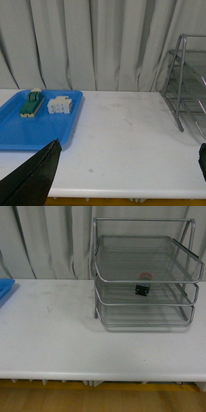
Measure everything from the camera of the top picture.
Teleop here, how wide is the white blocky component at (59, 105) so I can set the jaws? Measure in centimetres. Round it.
8 cm
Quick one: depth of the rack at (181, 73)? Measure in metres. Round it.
0.52 m
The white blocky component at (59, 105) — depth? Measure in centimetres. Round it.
58 cm
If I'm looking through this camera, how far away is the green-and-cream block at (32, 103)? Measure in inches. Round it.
23 in
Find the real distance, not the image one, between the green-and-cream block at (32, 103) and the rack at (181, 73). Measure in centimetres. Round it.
50 cm
